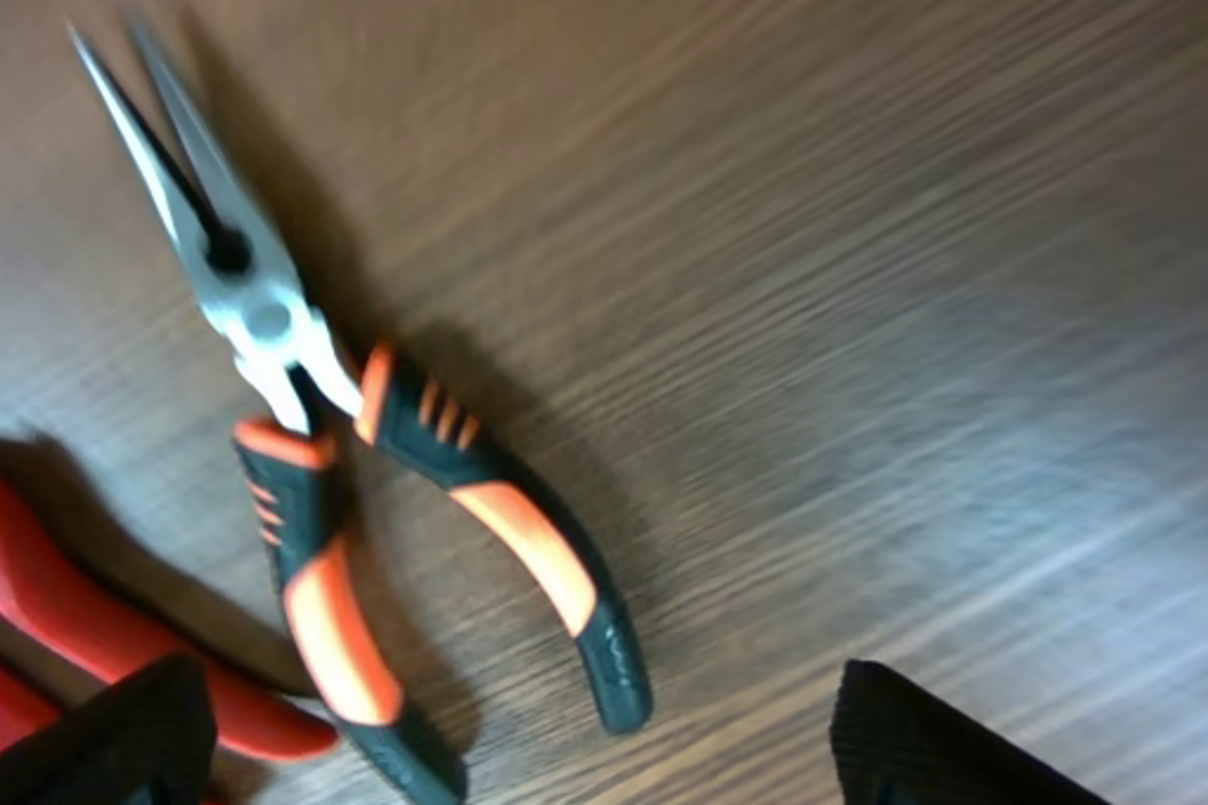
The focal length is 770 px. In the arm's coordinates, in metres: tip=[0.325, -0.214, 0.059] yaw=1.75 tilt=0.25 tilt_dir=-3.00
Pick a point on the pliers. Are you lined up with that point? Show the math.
Pliers: at (415, 424)
Where the gripper would land: (519, 550)
Offset right in the picture ≈ -0.019 m
Offset up in the picture ≈ 0.024 m
Picture right, in the arm's axes = (cos(yaw), sin(yaw)) = (cos(1.75), sin(1.75)) = (-0.178, 0.984)
Picture up, in the arm's axes = (-sin(yaw), cos(yaw)) = (-0.984, -0.178)
Move = offset right × picture right + offset up × picture up = -0.019 × (-0.178, 0.984) + 0.024 × (-0.984, -0.178) = (-0.020, -0.023) m
Goal = tip + move = (0.325, -0.214) + (-0.020, -0.023) = (0.305, -0.237) m
Length of the move = √((-0.020)² + (-0.023)²) = 0.030 m
Lined up (within 0.02 m)? 0.030 ≥ 0.02, so no
